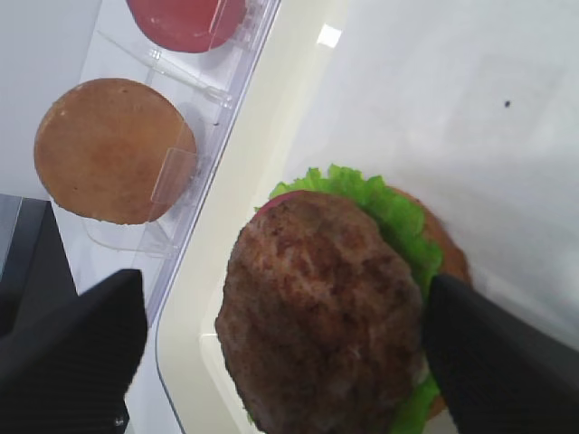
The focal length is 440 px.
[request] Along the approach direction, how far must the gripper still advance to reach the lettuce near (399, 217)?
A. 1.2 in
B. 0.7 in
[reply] A
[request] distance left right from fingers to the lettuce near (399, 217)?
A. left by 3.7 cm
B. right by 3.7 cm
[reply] B
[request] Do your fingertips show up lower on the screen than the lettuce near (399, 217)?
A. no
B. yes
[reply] B
